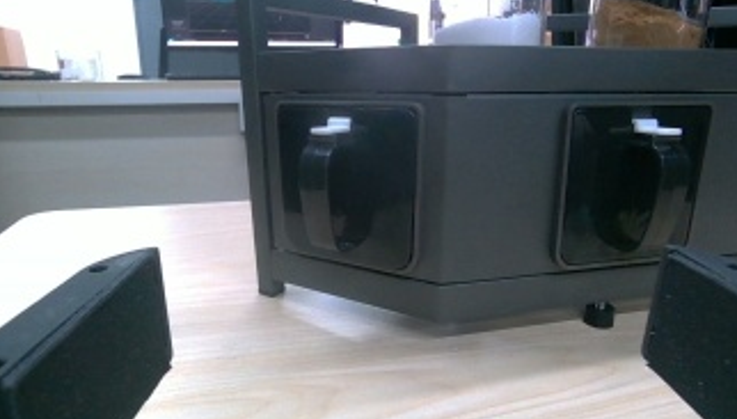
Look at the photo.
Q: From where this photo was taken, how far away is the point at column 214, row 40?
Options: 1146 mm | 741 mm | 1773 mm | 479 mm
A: 1773 mm
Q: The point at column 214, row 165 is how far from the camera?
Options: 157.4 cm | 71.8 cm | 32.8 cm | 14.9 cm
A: 157.4 cm
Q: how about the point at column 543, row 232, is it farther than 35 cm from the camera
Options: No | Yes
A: No
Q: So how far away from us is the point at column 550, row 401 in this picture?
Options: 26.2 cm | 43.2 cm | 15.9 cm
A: 15.9 cm
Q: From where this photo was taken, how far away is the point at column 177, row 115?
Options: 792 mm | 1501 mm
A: 1501 mm
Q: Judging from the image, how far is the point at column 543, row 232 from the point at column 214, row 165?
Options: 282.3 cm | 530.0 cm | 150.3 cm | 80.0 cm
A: 150.3 cm
